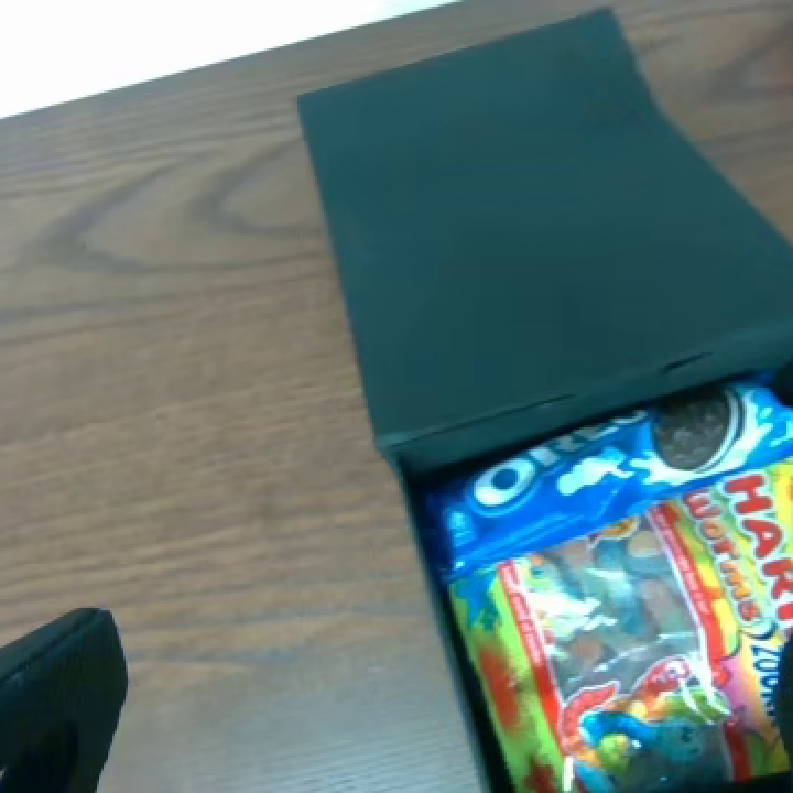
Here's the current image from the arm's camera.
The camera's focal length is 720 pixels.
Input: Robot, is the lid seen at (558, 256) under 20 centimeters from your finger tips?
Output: No.
